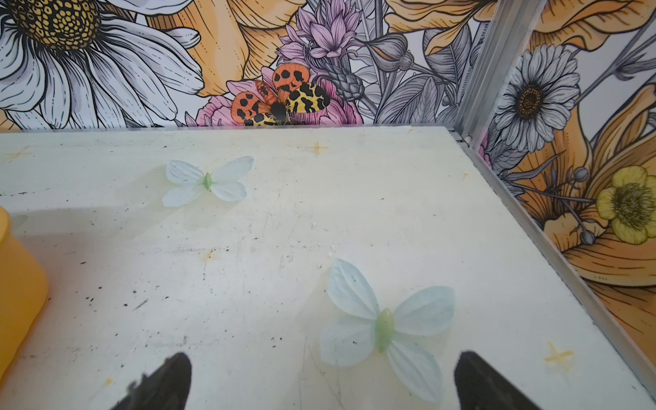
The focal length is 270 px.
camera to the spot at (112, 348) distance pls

approximately 18.2cm

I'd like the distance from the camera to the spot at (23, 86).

approximately 36.8cm

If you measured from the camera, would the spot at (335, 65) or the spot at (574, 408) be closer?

the spot at (574, 408)

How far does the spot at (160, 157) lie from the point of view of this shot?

approximately 33.7cm

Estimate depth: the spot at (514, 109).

approximately 37.6cm

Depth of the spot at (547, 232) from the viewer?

approximately 33.0cm

